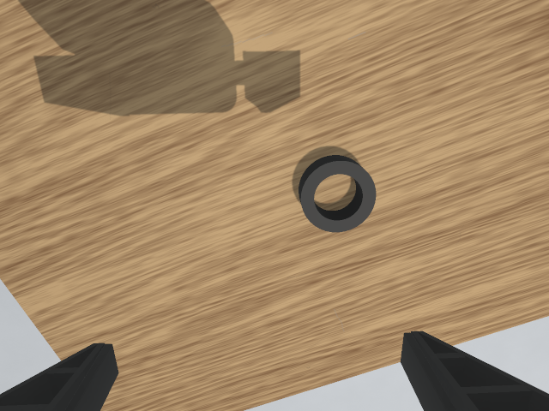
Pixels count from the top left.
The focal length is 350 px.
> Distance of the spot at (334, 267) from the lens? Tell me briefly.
The depth is 270 millimetres.
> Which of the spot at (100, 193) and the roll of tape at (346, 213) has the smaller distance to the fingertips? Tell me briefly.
The roll of tape.
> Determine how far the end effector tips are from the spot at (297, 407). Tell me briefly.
Looks like 263 millimetres.
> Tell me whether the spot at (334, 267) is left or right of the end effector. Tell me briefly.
Right, no doubt.
